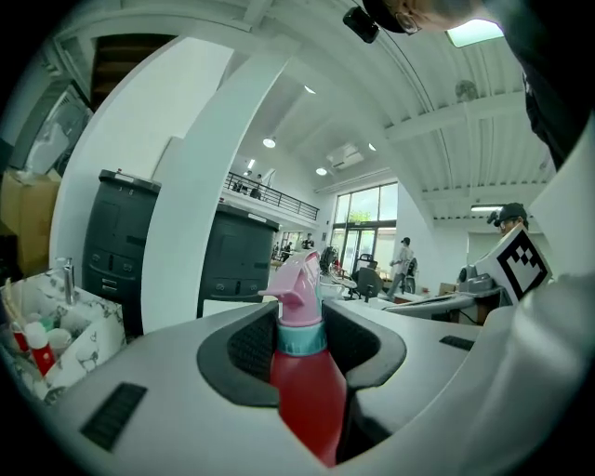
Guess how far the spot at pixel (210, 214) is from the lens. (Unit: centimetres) 47.0 centimetres
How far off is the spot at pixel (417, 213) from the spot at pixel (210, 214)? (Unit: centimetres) 577.3 centimetres
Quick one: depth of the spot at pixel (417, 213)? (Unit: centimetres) 402.7 centimetres
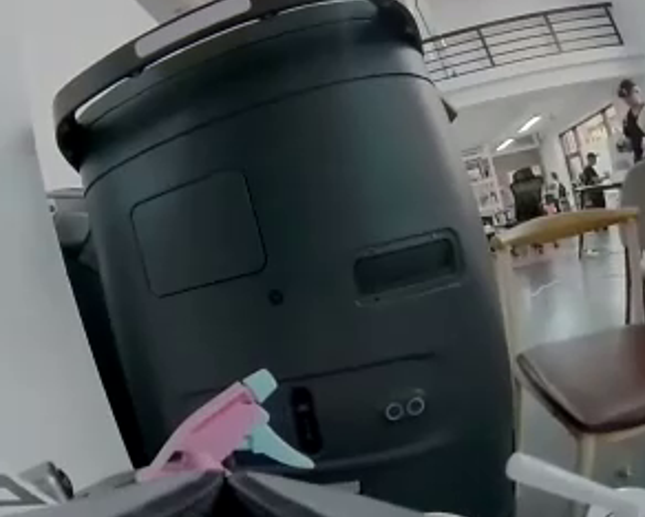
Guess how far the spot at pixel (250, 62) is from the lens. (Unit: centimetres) 37.2 centimetres
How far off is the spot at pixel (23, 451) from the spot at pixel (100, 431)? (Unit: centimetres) 11.3 centimetres
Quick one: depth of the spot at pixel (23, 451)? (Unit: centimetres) 22.0 centimetres
